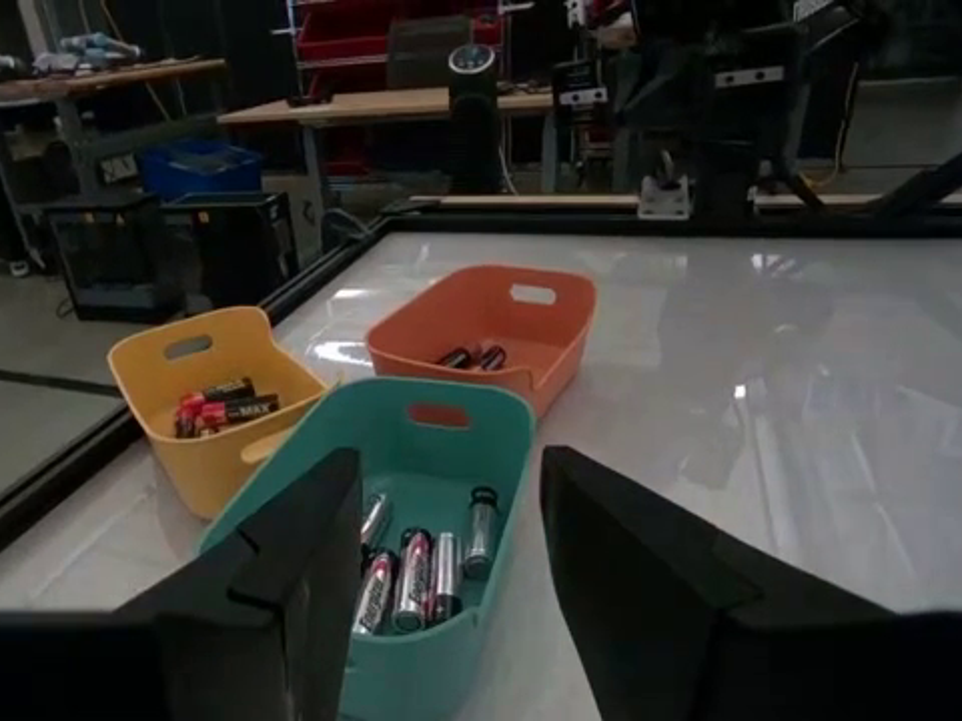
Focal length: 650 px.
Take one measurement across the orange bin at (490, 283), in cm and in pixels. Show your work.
Physical span ~ 11.6 cm
Edges: (406, 304), (582, 351)
Apparent span = sqrt((582 - 406)**2 + (351 - 304)**2) = 182 px
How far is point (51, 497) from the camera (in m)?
0.370
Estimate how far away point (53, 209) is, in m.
2.882
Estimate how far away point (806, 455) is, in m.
0.345
